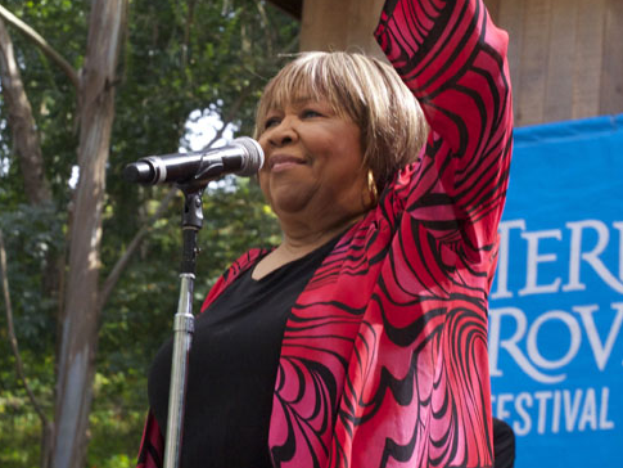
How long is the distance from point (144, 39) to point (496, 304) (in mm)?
12848

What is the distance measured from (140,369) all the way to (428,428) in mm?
14802

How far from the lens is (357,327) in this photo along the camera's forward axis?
6.29 feet

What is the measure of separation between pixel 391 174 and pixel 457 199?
284mm

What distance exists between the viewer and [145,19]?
57.5 feet

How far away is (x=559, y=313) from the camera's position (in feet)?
17.2

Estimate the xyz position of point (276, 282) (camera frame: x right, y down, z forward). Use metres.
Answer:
(-0.05, 0.07, 2.14)

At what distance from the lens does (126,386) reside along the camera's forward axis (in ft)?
57.1

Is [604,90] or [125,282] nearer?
[604,90]

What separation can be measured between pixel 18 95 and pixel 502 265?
488 inches

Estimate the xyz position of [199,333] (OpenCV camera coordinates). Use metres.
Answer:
(-0.16, 0.14, 2.13)

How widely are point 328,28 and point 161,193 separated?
445 inches

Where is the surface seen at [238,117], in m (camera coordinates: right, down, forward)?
(-0.85, -1.35, 17.24)

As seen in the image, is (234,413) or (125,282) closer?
(234,413)

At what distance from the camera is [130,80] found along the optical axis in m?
17.6

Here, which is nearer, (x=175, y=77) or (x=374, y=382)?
(x=374, y=382)

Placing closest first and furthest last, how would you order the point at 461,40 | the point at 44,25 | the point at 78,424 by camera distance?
1. the point at 461,40
2. the point at 78,424
3. the point at 44,25

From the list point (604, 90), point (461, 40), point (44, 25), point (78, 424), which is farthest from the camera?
point (44, 25)

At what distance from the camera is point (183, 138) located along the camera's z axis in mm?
17381

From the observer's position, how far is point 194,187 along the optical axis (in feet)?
7.27

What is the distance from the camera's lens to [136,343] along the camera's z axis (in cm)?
1696

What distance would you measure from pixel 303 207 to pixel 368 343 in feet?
1.14

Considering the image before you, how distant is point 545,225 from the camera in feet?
17.7
